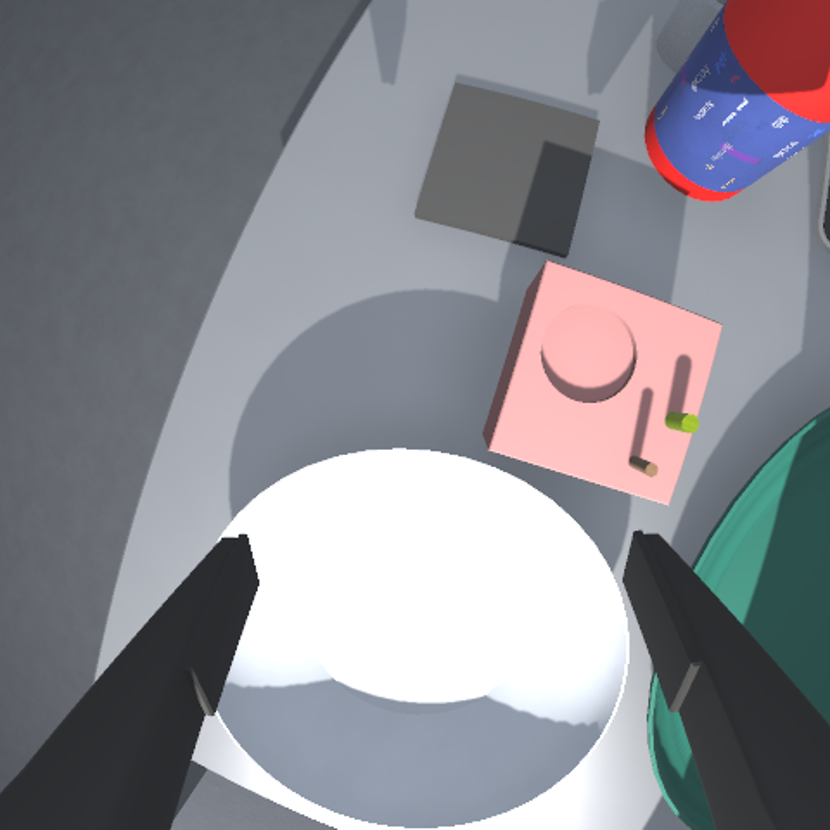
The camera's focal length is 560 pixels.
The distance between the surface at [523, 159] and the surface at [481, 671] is 8.9 inches.
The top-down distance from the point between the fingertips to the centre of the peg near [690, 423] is 3.0 inches.
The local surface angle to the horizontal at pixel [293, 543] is 45 deg.
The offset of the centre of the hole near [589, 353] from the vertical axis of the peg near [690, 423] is 1.4 inches.
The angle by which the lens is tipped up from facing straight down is 6 deg.
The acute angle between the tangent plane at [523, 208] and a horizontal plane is 0 deg.
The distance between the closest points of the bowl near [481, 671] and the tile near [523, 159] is 3.8 inches.
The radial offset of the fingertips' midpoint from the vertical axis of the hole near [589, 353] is 2.4 inches.
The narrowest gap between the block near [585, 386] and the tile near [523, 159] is 0.7 inches.
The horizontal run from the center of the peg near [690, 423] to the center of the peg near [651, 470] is 0.7 inches.
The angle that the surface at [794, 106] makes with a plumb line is 0 deg.
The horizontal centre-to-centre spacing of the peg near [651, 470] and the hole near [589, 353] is 1.5 inches.
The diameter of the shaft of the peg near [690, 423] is 0.2 inches.
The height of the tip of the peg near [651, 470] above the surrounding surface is 0.7 inches.
